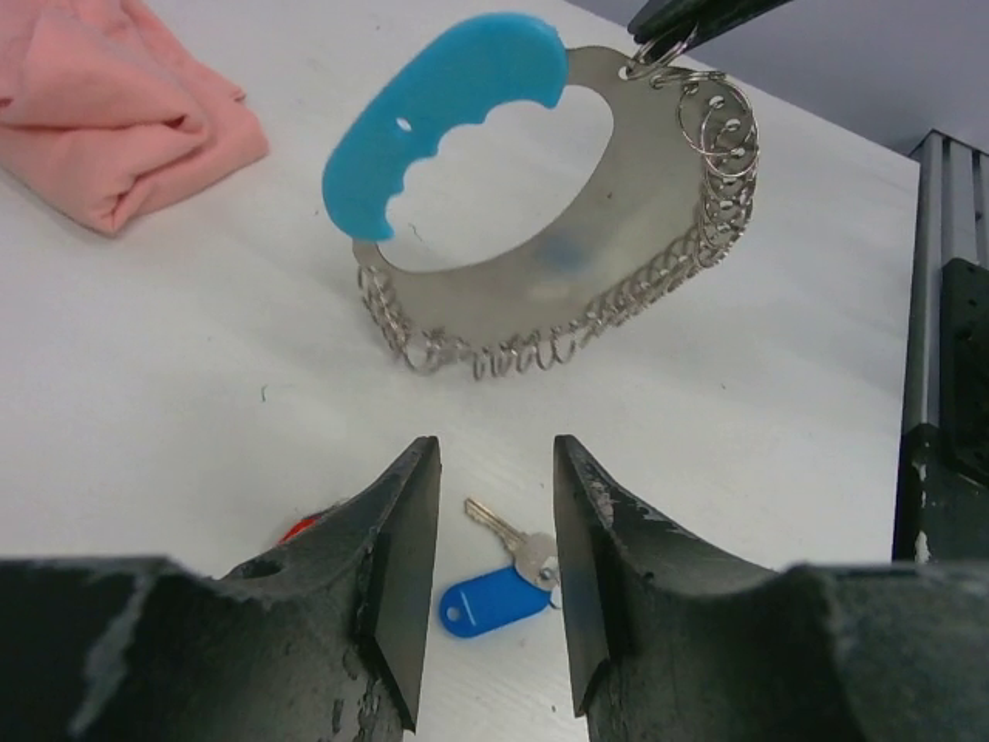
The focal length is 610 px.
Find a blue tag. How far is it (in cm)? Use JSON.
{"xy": [482, 603], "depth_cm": 24.3}
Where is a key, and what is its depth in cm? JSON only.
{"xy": [533, 549], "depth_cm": 26.2}
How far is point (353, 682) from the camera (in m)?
0.063
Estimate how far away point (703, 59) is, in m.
0.601
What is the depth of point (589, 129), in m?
0.457
